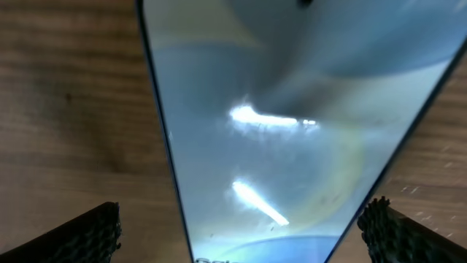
Operator: right shift needed to reach the phone? Answer in JSON.
Robot: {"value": true}
Operator: vertical offset, wrist-cam image, gripper line to the phone
In centimeters, please. Answer in JSON. Count down as positive.
Robot: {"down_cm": -5.5}
